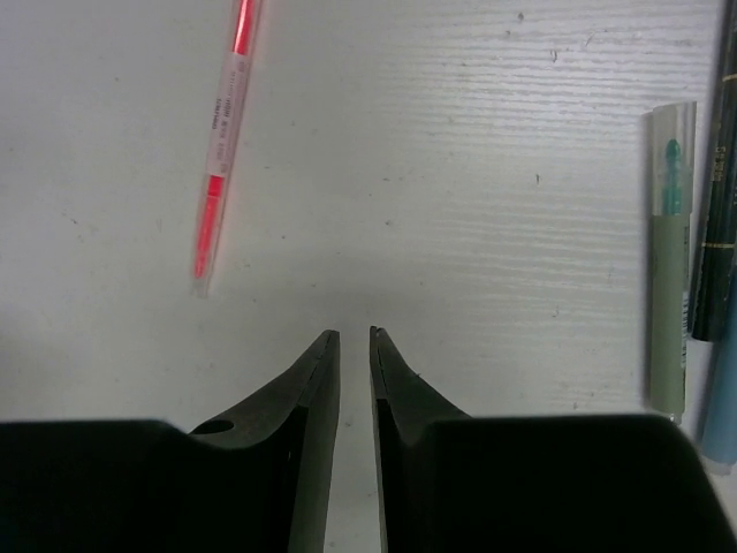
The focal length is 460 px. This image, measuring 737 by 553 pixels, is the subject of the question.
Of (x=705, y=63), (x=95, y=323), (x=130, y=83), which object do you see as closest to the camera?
(x=705, y=63)

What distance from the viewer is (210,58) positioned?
0.610ft

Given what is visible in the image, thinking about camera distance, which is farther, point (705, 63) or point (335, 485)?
point (335, 485)

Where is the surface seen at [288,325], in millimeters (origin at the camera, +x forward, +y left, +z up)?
(200, 36, -20)

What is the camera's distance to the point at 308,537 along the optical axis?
0.261ft

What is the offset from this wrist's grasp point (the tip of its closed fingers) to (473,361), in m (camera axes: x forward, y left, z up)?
(0.041, -0.048, -0.015)

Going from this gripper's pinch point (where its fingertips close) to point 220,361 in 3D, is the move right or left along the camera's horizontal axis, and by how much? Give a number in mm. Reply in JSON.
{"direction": "left", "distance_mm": 64}

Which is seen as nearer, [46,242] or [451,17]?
[451,17]

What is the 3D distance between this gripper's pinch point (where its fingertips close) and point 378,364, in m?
0.041

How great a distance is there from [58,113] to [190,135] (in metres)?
0.064

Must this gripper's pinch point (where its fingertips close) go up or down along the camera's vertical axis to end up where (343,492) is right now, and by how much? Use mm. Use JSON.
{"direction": "down", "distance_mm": 79}

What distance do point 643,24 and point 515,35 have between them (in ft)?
0.144

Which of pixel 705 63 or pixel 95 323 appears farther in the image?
pixel 95 323

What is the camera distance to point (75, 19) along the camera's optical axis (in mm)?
192

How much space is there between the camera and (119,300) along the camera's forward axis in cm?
21.1

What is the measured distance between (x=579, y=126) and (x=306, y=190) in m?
0.108

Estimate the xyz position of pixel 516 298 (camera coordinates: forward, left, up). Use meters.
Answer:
(0.183, -0.059, -0.008)

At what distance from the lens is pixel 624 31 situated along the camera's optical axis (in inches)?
6.35

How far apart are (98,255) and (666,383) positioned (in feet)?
0.810

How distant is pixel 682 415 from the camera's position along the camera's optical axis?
0.177m

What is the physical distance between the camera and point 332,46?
178mm

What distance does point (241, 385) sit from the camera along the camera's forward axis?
0.685ft

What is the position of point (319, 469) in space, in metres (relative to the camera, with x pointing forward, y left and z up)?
(0.095, 0.011, -0.040)

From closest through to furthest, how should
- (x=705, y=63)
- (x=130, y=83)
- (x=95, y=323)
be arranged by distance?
1. (x=705, y=63)
2. (x=130, y=83)
3. (x=95, y=323)

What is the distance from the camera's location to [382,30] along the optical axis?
0.570ft

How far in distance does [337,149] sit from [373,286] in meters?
0.058
